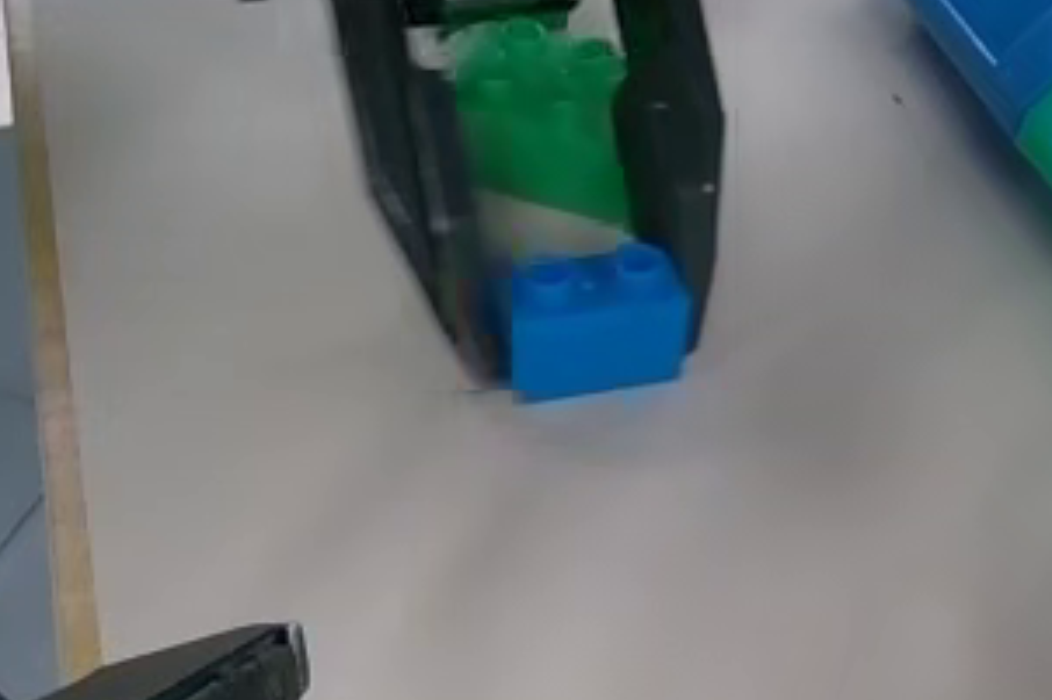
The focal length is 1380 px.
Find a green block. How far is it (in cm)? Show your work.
Position in the image: (538, 88)
Edge pixels: (536, 22), (541, 203)
Apparent size = √((541 − 536)² + (203 − 22)²) = 181 px
Real size ≈ 3.5 cm
Depth = focal length × real size ÷ apparent size = 1380 × 3.5 ÷ 181 = 26.7 cm
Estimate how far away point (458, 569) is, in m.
0.224
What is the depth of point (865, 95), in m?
0.315
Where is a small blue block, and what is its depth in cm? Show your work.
Position in the image: (590, 322)
Edge pixels: (506, 336), (691, 306)
Apparent size = √((691 − 506)² + (336 − 306)²) = 187 px
Real size ≈ 3.2 cm
Depth = focal length × real size ÷ apparent size = 1380 × 3.2 ÷ 187 = 23.6 cm
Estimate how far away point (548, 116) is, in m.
0.265
